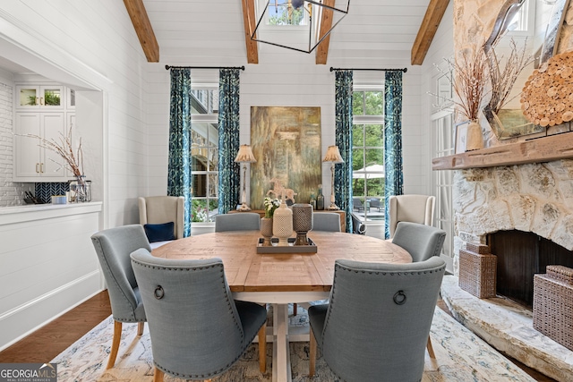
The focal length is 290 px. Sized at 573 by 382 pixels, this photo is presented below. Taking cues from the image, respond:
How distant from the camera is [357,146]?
4.79 m

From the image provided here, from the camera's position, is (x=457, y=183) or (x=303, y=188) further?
(x=303, y=188)

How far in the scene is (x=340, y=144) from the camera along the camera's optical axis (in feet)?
14.5

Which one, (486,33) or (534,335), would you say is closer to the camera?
(534,335)

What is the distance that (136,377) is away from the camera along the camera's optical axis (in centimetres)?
175

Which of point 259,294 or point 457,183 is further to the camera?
point 457,183

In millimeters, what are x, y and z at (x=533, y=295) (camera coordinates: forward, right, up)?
(2150, 1853, -787)

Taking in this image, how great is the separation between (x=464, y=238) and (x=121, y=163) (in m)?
4.09

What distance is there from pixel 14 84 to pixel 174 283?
458cm

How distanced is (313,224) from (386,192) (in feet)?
6.80

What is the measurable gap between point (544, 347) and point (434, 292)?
4.41 ft

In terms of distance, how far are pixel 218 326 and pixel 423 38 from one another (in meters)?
4.74

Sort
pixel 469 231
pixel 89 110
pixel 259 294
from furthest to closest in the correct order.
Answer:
1. pixel 89 110
2. pixel 469 231
3. pixel 259 294

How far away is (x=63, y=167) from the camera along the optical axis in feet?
12.5

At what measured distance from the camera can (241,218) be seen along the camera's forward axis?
2.86 meters

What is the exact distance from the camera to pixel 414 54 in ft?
14.6

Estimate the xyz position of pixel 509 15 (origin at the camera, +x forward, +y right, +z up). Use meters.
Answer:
(2.33, 1.82, 1.43)

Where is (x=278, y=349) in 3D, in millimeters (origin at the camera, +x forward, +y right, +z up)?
(1495, -40, -828)

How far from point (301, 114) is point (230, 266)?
339 cm

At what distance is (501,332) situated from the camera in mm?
1978

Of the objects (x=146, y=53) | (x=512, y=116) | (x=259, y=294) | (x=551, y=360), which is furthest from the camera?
(x=146, y=53)

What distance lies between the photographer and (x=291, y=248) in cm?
181

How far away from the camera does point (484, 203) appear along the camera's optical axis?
2584 mm
